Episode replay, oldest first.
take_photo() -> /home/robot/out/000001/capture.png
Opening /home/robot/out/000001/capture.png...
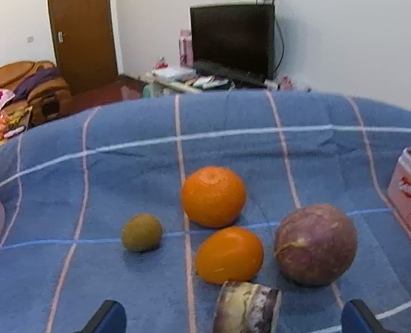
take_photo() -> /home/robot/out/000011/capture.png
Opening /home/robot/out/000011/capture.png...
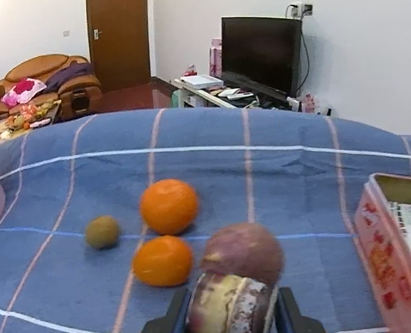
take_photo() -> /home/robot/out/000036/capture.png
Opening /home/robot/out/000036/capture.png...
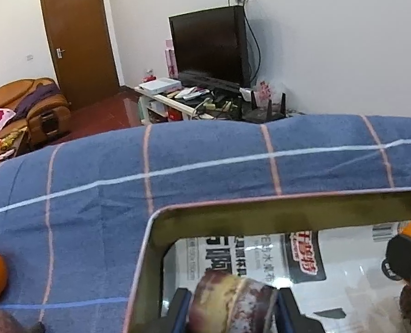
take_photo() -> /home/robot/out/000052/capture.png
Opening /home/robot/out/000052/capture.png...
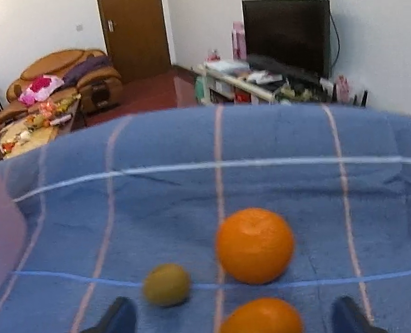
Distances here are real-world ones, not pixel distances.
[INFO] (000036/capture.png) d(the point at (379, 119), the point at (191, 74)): 176 cm
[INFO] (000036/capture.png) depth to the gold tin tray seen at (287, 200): 15 cm
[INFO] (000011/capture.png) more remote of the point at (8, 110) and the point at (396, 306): The point at (8, 110)
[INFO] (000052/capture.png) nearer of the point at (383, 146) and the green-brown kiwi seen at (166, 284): The green-brown kiwi seen at (166, 284)
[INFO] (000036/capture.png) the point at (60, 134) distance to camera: 292 cm
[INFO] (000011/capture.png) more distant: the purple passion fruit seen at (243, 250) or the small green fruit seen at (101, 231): The small green fruit
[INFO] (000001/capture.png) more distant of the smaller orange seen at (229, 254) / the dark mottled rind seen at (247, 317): The smaller orange
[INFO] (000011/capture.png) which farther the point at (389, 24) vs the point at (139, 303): The point at (389, 24)
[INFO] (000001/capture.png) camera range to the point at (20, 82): 279 cm
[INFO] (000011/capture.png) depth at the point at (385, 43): 100 cm
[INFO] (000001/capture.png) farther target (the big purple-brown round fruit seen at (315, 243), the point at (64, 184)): The point at (64, 184)
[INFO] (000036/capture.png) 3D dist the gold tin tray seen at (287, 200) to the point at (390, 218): 8 cm
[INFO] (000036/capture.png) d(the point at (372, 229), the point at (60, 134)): 330 cm
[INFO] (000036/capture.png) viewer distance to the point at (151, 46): 274 cm
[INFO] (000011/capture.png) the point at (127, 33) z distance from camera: 380 cm
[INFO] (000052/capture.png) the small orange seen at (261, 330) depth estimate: 11 cm
